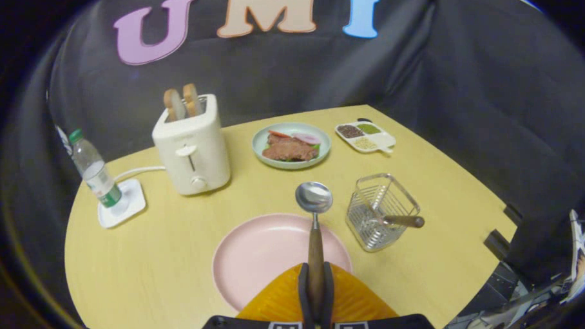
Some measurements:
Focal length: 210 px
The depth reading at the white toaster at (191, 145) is 344 mm.
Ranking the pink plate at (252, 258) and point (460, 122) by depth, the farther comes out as point (460, 122).
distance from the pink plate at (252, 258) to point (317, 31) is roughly 829 mm
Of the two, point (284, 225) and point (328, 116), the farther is point (328, 116).
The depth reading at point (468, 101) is 662 mm.
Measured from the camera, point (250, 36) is 578 mm away.
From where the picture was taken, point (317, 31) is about 634 mm away.
